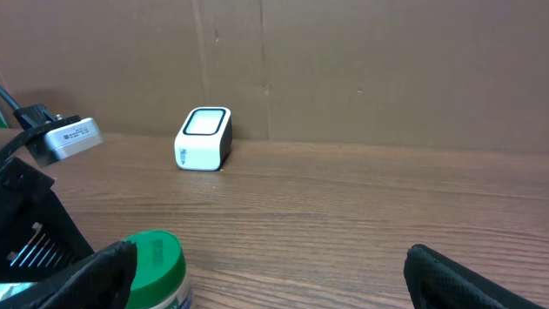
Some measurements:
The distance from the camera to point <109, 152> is 629 millimeters.
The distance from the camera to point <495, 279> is 292 millimeters.
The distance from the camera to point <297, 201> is 429 millimeters.
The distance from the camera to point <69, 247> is 212 millimeters.
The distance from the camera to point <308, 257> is 330 millimeters.
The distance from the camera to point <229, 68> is 606 millimeters.
